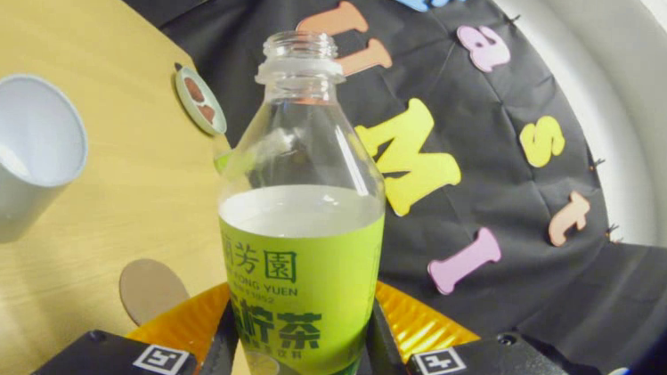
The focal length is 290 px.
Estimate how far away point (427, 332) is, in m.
0.084
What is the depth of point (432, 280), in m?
0.809
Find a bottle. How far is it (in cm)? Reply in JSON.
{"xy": [300, 188], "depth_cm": 9.1}
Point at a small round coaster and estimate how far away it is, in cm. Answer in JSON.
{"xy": [153, 290], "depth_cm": 24.8}
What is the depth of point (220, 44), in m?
0.882
